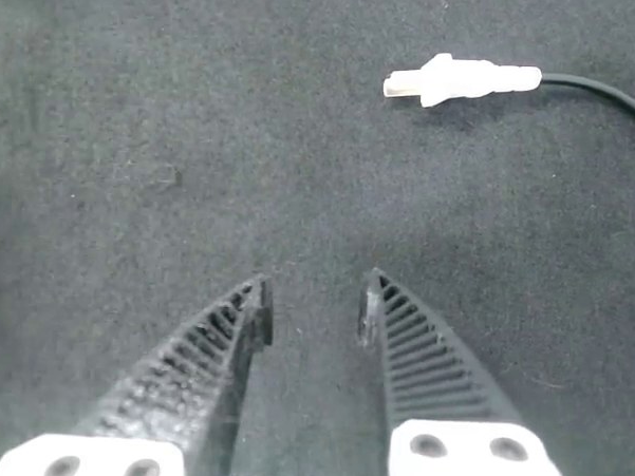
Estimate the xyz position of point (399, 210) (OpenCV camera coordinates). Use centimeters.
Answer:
(2.9, -1.0, 16.9)

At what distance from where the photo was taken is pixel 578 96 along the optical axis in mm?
172

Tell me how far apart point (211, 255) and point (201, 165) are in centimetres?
3.4

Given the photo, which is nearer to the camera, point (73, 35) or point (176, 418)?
point (176, 418)

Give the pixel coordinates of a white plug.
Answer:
(463, 79)

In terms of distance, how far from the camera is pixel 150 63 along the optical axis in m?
0.184

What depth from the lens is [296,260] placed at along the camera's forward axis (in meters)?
0.168

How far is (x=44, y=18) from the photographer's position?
190 millimetres

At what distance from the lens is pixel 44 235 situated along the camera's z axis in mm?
175

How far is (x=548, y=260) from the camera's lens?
0.163 m

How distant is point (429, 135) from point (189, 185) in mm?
89

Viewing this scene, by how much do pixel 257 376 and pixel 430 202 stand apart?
0.084 meters

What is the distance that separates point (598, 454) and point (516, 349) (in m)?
0.039

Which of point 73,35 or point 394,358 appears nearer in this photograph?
point 394,358

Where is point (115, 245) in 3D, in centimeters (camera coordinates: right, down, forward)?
(-7.3, 0.3, 17.3)

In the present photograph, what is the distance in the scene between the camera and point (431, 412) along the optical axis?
87 mm

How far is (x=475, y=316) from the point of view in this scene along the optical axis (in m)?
0.162
